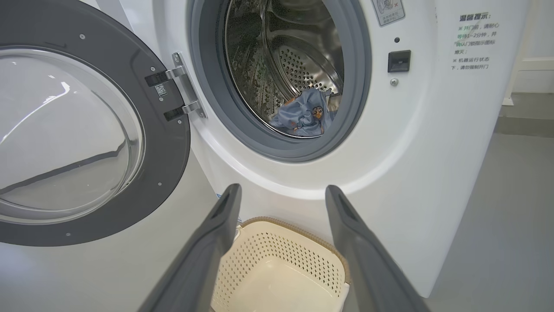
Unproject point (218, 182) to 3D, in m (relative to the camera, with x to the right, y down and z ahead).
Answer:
(-0.165, 0.075, 0.588)

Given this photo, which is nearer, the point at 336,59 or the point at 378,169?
the point at 378,169

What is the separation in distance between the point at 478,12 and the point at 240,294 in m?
0.603

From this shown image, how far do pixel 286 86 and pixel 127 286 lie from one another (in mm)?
742

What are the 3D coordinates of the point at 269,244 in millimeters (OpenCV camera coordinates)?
(-21, 219, 521)

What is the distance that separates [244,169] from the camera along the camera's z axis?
1.603ft

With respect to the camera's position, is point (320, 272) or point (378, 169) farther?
point (320, 272)

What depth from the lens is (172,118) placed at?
1.407 ft

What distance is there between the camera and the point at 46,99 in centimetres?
30.9

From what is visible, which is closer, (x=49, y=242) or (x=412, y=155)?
(x=412, y=155)

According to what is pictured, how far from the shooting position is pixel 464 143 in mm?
214

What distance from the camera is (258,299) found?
0.477 metres

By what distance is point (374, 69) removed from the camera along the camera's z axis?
0.240m

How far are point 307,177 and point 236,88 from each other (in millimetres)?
246

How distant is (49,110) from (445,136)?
0.548 m

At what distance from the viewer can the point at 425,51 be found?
202 mm

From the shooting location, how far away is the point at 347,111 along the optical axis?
0.282 m

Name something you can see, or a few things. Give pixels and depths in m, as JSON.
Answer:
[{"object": "white washing machine", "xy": [411, 151], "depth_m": 0.250}, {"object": "cream basket", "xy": [281, 260], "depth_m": 0.525}]
